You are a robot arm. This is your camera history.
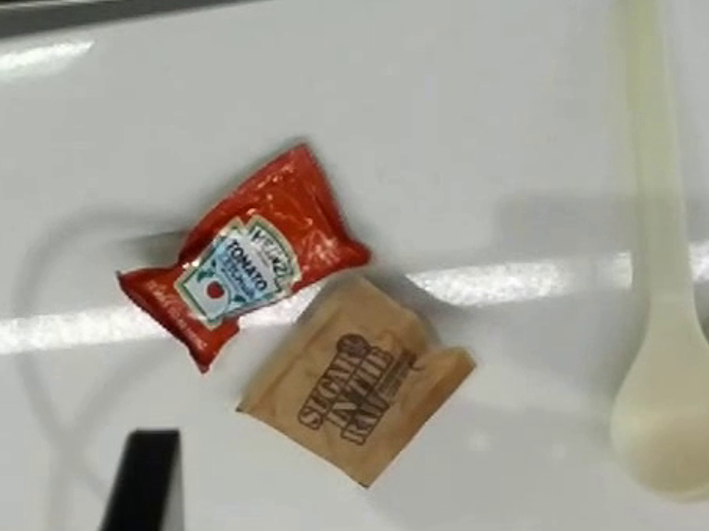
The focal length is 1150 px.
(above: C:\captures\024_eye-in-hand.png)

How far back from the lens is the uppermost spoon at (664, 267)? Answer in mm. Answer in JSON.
{"value_mm": 326}
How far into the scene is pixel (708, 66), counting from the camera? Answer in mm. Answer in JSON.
{"value_mm": 304}
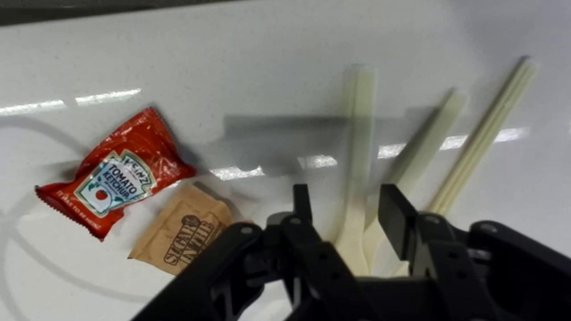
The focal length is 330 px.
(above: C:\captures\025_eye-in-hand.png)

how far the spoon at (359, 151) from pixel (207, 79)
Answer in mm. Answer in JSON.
{"value_mm": 84}
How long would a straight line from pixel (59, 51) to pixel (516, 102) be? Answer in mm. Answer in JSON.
{"value_mm": 218}
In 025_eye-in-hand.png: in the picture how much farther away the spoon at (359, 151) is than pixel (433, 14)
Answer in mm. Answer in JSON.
{"value_mm": 24}
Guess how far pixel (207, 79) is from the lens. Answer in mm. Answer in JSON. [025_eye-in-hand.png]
{"value_mm": 149}
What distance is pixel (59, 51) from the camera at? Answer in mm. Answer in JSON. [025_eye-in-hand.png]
{"value_mm": 138}
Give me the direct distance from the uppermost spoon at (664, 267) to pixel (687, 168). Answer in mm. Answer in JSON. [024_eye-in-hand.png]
{"value_mm": 29}
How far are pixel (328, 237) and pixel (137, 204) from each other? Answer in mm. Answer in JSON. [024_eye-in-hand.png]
{"value_mm": 56}
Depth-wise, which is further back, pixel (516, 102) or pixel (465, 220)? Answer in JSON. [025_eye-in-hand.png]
{"value": "pixel (465, 220)"}
